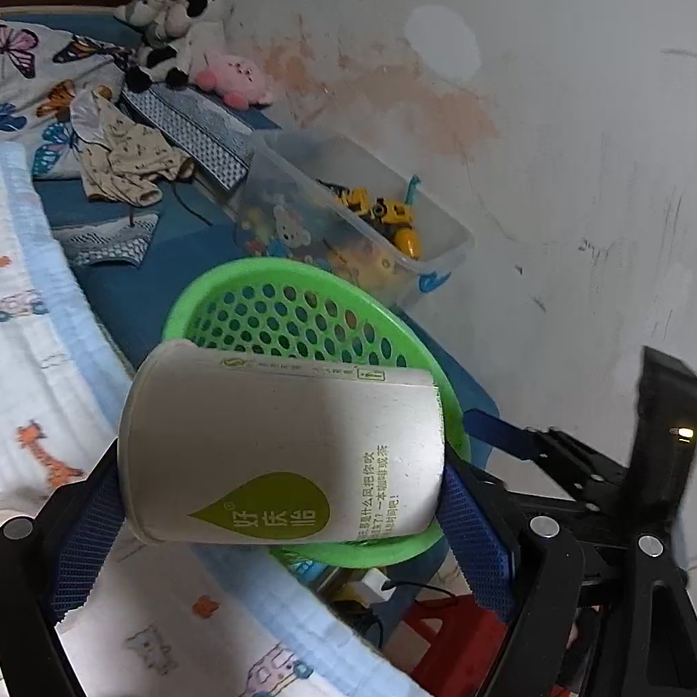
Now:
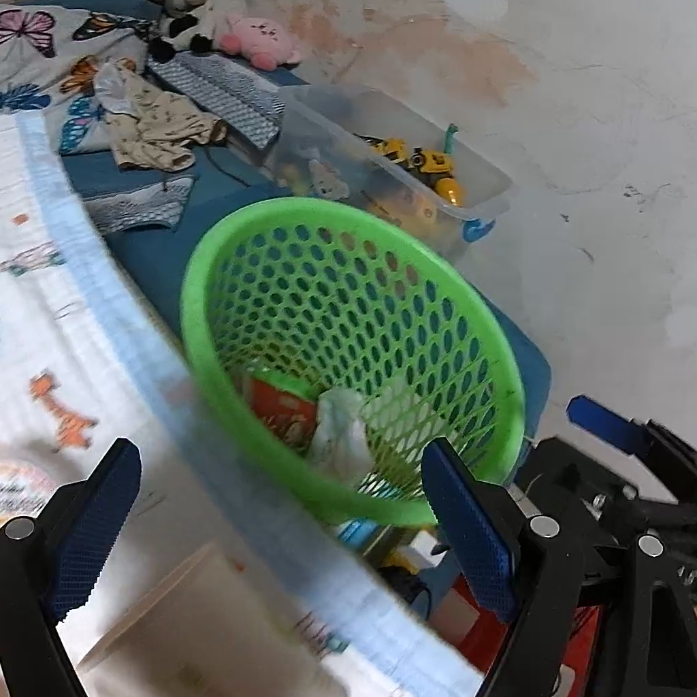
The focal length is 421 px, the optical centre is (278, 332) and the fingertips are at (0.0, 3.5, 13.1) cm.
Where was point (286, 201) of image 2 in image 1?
[259, 261]
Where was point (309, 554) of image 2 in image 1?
[275, 591]
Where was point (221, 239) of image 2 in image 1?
[197, 298]
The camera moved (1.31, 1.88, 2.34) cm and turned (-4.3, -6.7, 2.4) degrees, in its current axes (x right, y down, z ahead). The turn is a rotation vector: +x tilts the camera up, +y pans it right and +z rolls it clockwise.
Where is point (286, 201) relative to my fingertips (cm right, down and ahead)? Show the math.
In image 1: (259, 261)
Lens distortion: too large to triangulate
Depth by eye: about 33.0 cm
Right of the camera: about 0.7 cm
Down from the camera: about -10.6 cm
From the fingertips = (right, down, depth) - fingertips = (0.7, -10.6, 33.0) - (0.0, 3.5, 13.1) = (0.7, -14.1, 19.9) cm
Would the fingertips close on that exact spot? no
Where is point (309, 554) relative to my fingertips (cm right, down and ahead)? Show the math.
In image 1: (275, 591)
Lens distortion: large, but it has little effect on this depth
Corrected for the turn = (275, 591) rotated by (4.3, 6.7, -2.4) degrees = (333, 550)
Shift in x = 333 - 309 = 24 px
Pixels from centre = 333 - 278 = 55 px
Depth = (focal length * move right - pixels from centre * move ahead) / shift = (421 * 1.31 - 55 * 2.34) / 24 = (551.51 - 128.7) / 24 = 422.81 / 24 = 17.6 cm
Right of the camera: about 1.5 cm
Down from the camera: about 10.3 cm
From the fingertips = (right, down, depth) - fingertips = (1.5, 10.3, 17.6) - (0.0, 3.5, 13.1) = (1.5, 6.8, 4.5) cm
Would the fingertips close on that exact spot? no
